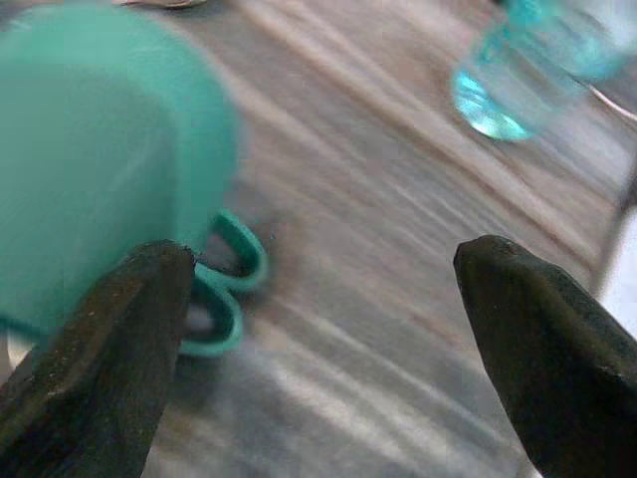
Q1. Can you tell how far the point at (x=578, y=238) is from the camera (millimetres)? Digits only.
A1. 227

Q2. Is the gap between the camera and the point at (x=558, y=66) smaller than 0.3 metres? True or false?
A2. true

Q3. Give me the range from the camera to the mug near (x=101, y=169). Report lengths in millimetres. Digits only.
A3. 98

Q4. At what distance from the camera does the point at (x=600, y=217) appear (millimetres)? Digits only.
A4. 239

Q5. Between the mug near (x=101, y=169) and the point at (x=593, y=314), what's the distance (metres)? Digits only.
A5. 0.107

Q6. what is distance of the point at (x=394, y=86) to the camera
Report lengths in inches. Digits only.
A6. 9.3

